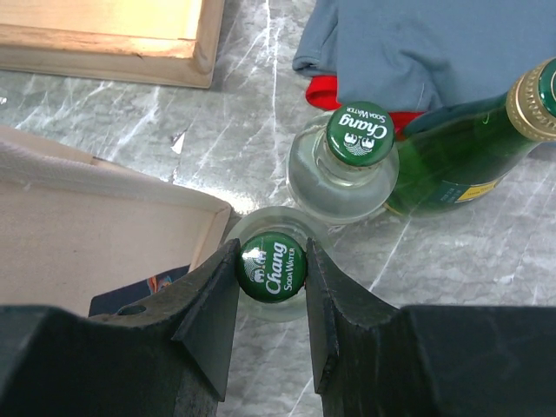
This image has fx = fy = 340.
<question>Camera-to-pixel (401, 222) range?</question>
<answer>Estimated at 295 mm.</answer>
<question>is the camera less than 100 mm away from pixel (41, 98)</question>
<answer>No</answer>
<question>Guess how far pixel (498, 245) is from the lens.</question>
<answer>It's about 290 mm away.</answer>
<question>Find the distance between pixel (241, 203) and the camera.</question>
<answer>Looks like 303 mm.</answer>
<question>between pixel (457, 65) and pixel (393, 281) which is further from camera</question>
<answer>Pixel (393, 281) is the more distant one.</answer>
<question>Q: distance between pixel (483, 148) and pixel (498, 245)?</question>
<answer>Around 177 mm.</answer>
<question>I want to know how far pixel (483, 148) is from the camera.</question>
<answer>152 mm, roughly.</answer>
